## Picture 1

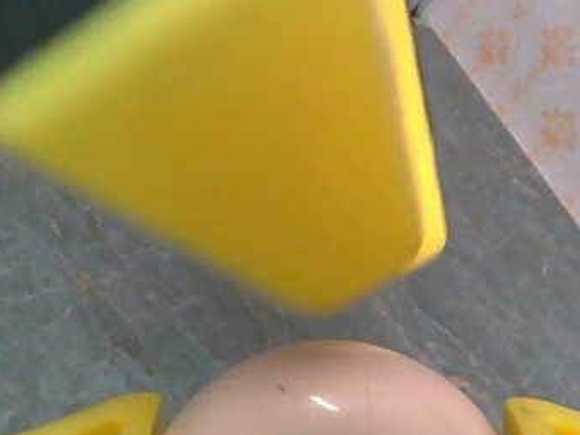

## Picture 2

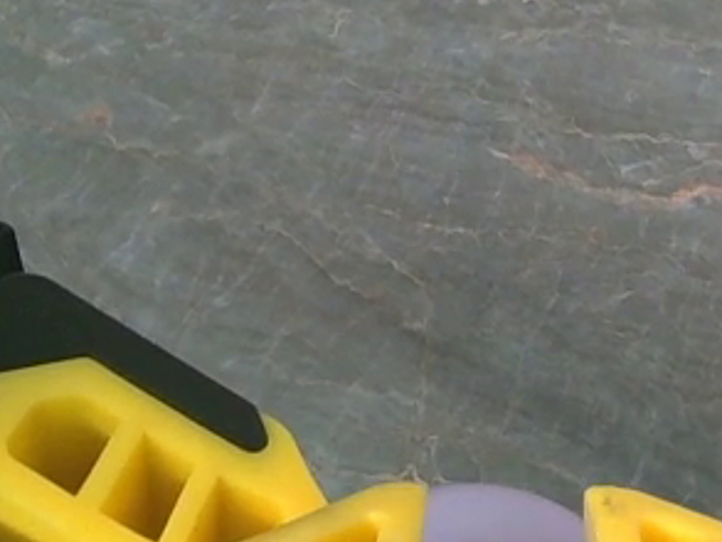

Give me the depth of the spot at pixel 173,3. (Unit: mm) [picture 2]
584
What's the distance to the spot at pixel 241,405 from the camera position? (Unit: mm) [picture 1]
80
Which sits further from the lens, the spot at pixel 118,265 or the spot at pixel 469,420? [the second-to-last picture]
spot at pixel 118,265
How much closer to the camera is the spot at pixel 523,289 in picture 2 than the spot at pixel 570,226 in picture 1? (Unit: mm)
250
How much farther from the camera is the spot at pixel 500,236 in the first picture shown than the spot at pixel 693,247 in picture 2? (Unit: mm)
189
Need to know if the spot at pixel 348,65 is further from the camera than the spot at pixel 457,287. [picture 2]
yes
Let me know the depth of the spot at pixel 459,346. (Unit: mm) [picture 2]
423
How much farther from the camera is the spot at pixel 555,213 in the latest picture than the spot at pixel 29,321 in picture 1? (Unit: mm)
74
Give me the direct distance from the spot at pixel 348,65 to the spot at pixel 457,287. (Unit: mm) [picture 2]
159
